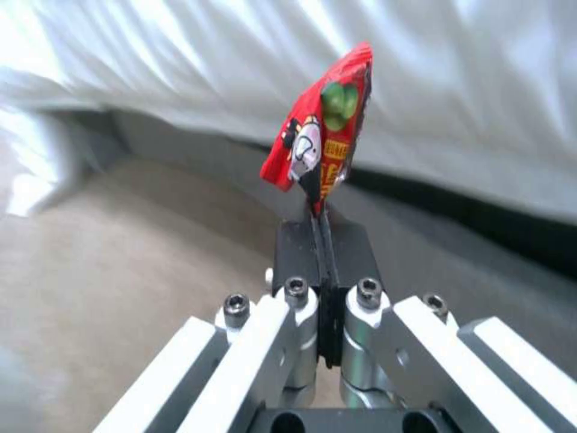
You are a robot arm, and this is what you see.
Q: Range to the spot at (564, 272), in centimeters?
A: 31.4 centimeters
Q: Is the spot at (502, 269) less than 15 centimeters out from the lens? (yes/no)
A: no
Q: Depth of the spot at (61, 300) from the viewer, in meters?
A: 0.605 meters
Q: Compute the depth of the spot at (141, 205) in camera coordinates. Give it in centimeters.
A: 74.8 centimeters
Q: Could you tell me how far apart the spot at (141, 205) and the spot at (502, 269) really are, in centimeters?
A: 75.0 centimeters
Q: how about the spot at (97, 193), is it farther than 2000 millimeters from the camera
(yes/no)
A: no
